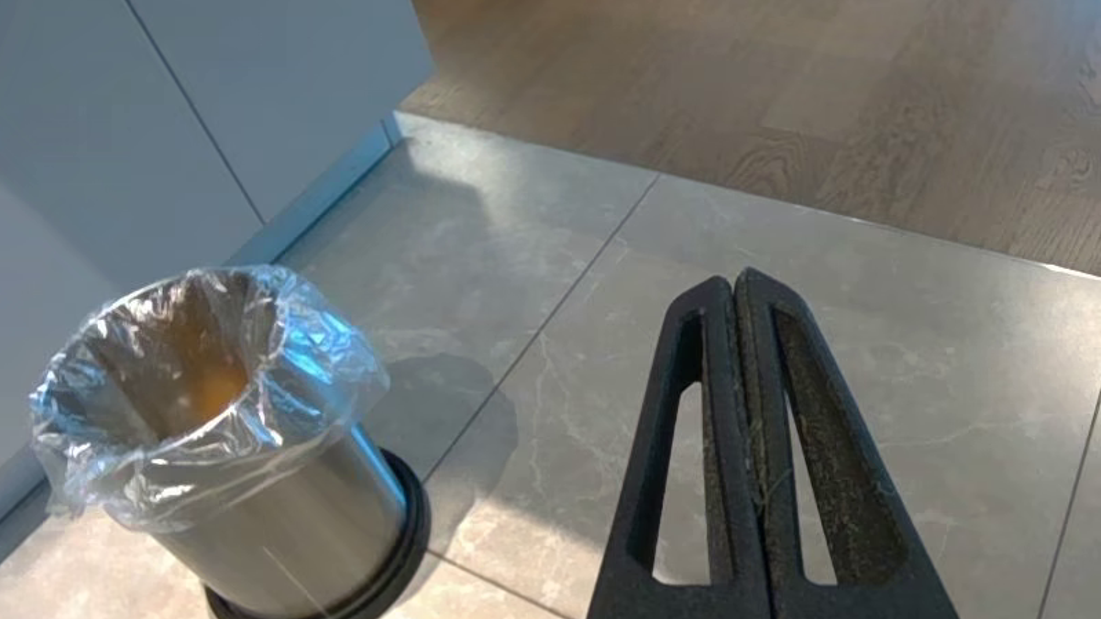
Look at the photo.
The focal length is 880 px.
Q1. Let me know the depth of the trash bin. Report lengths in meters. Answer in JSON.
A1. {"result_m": 0.624}

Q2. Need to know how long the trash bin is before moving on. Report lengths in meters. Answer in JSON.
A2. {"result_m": 0.360}

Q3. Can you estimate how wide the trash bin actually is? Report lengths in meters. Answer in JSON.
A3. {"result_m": 0.228}

